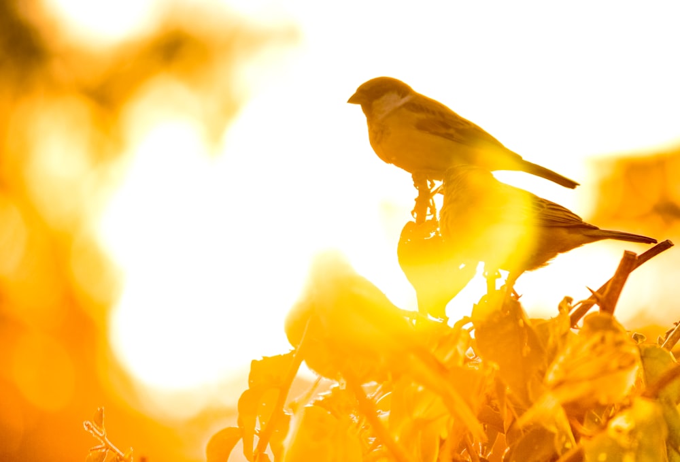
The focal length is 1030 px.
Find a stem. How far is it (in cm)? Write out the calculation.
Pixel: (603, 288)
Edge pixels: (570, 318), (670, 241)
Size in pixels = sqrt((670 - 570)**2 + (318 - 241)**2) = 126 px
True size ~ 7.9 cm
Distance = focal length * true size / size in pixels = 1030 * 7.9 / 126 = 64.6 cm
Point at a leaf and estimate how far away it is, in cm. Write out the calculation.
Pixel: (509, 345)
Edge pixels: (483, 300), (530, 401)
Size in pixels = sqrt((530 - 483)**2 + (401 - 300)**2) = 111 px
True size ~ 6.7 cm
Distance = focal length * true size / size in pixels = 1030 * 6.7 / 111 = 62.2 cm
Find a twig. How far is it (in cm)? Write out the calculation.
Pixel: (281, 395)
Edge pixels: (256, 459), (310, 318)
Size in pixels = sqrt((310 - 256)**2 + (459 - 318)**2) = 151 px
True size ~ 8.9 cm
Distance = focal length * true size / size in pixels = 1030 * 8.9 / 151 = 60.7 cm
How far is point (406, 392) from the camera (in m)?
0.62
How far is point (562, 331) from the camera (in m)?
0.62
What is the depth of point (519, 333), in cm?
62.0
